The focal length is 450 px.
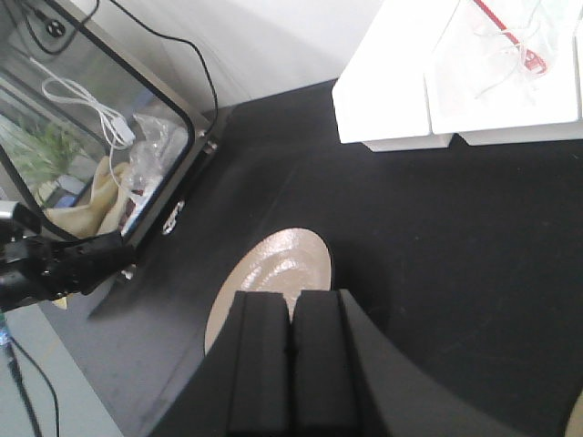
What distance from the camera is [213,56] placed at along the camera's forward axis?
113.3 centimetres

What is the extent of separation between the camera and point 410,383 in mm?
78

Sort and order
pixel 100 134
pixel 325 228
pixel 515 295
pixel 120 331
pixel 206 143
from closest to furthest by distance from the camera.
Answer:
1. pixel 515 295
2. pixel 325 228
3. pixel 120 331
4. pixel 100 134
5. pixel 206 143

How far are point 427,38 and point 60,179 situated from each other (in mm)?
776

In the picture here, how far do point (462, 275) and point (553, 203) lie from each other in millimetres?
111

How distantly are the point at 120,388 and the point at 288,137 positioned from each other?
548mm

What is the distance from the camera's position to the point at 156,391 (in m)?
0.696

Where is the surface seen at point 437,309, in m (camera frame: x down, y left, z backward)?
(0.105, -0.146, -0.458)

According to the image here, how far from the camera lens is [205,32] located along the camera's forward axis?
41.77 inches

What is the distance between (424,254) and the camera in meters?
0.510

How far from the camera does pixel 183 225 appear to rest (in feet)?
3.262

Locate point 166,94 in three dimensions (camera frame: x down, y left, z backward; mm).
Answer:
(-259, 293, -1050)

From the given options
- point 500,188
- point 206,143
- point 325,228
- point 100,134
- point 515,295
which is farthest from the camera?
point 206,143

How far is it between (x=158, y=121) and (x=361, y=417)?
1.078 meters

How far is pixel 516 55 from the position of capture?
1.772ft

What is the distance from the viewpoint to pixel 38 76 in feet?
3.067

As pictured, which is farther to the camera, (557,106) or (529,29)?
(529,29)

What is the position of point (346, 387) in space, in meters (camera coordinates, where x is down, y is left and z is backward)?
(0.034, -0.010, -0.085)

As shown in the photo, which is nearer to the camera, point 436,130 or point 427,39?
point 436,130

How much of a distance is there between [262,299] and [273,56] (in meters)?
0.963

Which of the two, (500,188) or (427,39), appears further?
(427,39)

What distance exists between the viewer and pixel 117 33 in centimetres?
117.0

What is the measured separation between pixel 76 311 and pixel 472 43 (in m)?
1.027
